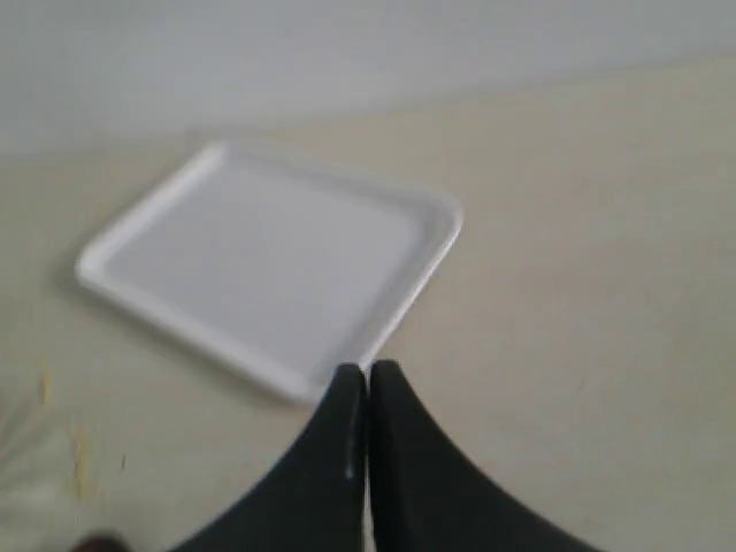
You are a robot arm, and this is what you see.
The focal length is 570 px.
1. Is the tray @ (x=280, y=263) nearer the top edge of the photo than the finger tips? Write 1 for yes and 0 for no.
1.
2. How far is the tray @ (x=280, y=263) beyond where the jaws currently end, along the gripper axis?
Close to 11.3 in.
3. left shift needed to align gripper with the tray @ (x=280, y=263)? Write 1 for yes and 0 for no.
1
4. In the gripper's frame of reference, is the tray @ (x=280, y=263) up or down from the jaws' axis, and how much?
Move the gripper 3.2 in down.
